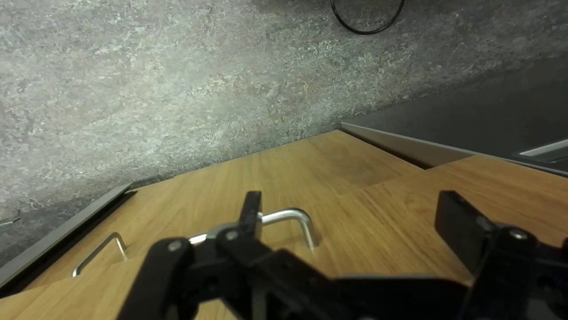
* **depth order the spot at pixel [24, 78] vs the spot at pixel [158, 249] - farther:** the spot at pixel [24, 78]
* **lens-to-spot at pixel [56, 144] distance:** 913 mm
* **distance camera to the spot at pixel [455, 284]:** 94 mm
